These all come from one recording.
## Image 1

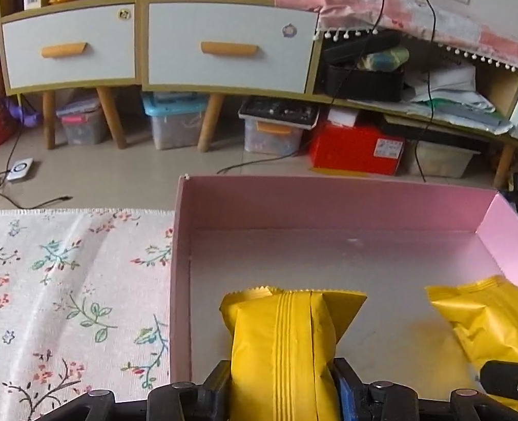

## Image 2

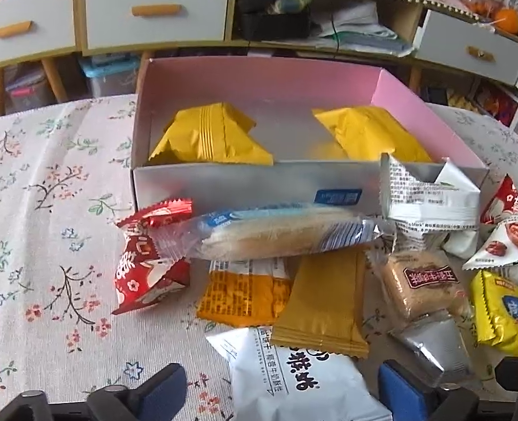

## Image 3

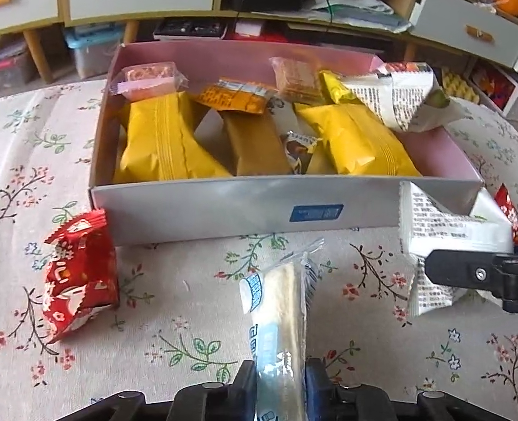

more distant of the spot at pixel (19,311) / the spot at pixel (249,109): the spot at pixel (249,109)
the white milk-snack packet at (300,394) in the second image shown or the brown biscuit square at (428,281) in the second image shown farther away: the brown biscuit square
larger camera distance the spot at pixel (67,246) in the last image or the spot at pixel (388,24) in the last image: the spot at pixel (388,24) in the last image
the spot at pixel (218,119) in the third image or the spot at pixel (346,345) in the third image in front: the spot at pixel (346,345) in the third image
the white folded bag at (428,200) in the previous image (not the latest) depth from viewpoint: 21 cm
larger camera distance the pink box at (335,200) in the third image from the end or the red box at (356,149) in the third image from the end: the red box
